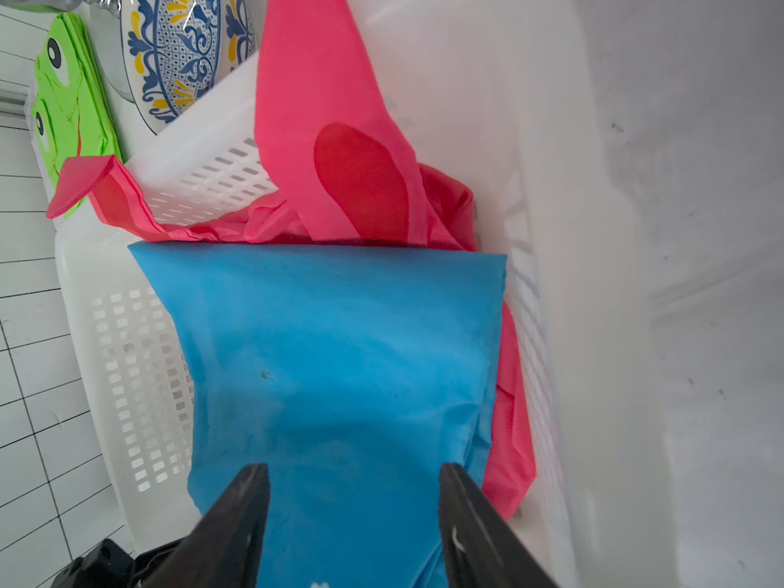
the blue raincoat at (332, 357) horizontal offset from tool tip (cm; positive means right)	-1.2
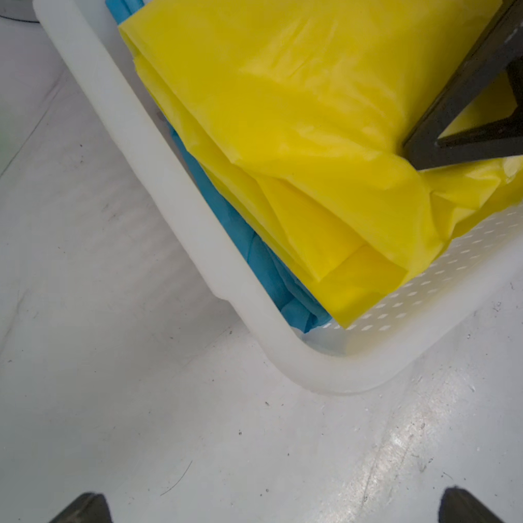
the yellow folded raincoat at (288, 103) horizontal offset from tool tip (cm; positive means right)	+1.2
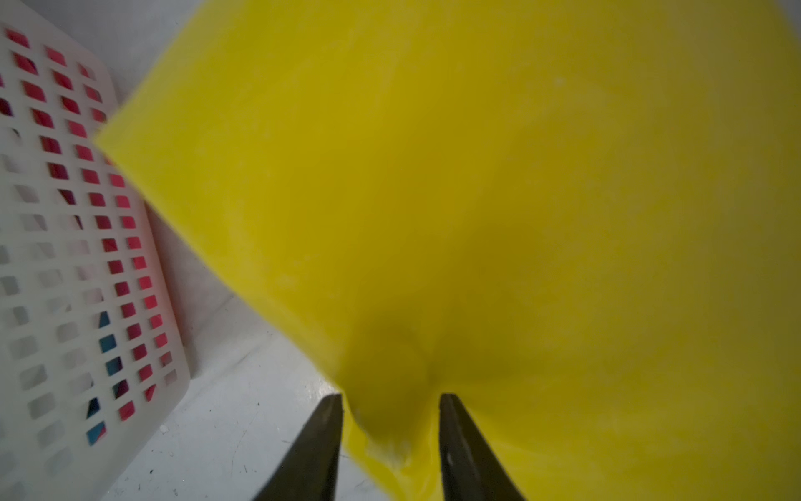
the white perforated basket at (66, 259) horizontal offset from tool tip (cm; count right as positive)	-13.8
